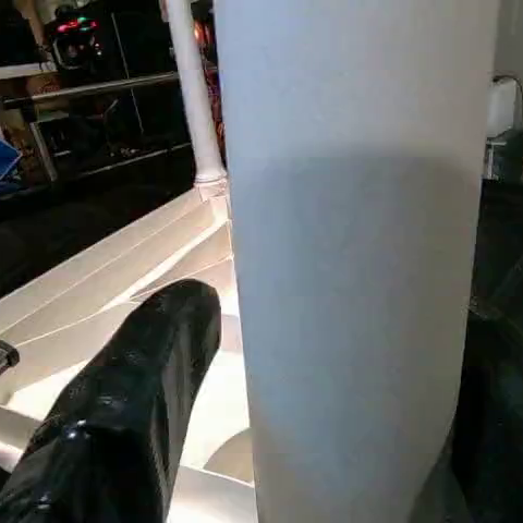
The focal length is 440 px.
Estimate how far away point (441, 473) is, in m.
0.071
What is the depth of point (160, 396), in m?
0.061
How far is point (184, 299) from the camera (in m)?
0.080
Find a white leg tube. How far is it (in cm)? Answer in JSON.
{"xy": [354, 100], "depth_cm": 4.9}
